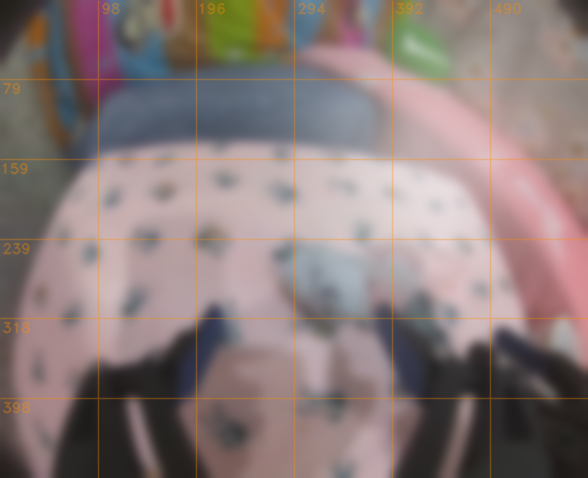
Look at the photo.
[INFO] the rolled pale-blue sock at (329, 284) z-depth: 15 centimeters
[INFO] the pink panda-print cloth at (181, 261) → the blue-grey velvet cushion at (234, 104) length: 35 centimeters
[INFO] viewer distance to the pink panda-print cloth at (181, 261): 19 centimeters
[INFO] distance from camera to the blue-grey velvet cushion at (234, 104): 39 centimeters
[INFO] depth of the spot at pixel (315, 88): 52 centimeters
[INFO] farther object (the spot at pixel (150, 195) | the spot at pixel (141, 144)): the spot at pixel (141, 144)
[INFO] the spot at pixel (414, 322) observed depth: 16 centimeters
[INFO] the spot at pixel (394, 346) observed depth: 9 centimeters
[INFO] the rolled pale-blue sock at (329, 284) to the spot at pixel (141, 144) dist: 37 centimeters
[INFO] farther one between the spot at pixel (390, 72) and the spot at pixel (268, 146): the spot at pixel (390, 72)
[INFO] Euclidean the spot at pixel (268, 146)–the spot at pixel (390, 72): 66 centimeters
